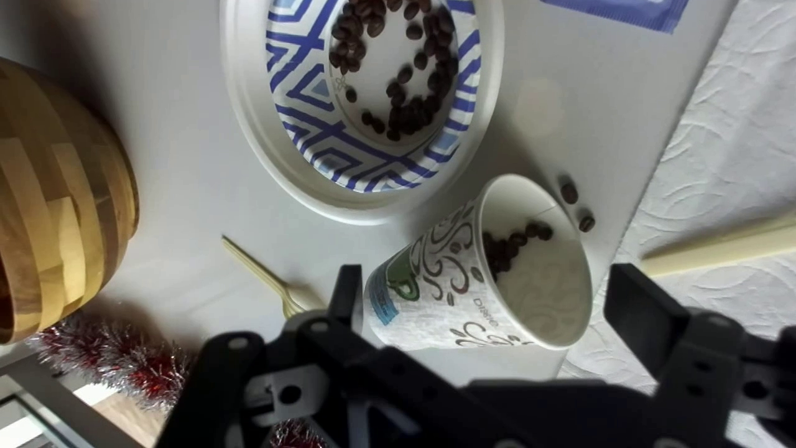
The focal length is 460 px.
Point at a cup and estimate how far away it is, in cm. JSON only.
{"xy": [438, 303], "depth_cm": 23.3}
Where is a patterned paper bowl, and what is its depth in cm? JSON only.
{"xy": [371, 163], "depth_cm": 29.4}
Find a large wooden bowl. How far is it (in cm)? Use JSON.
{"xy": [67, 182], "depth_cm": 41.6}
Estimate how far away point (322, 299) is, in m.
0.398
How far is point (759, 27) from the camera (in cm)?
18.8
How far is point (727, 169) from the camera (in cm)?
20.8
